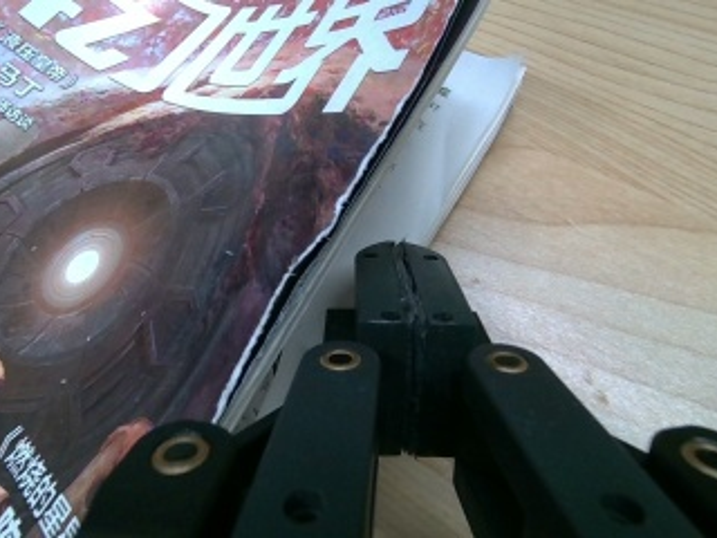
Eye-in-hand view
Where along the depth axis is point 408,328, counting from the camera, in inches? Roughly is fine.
3 in.
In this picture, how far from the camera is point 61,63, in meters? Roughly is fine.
0.14 m.
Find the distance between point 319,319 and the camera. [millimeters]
95 mm.
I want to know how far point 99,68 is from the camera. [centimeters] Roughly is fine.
14 cm.
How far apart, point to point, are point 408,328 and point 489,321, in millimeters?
41 mm.
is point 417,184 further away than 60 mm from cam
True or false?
True.
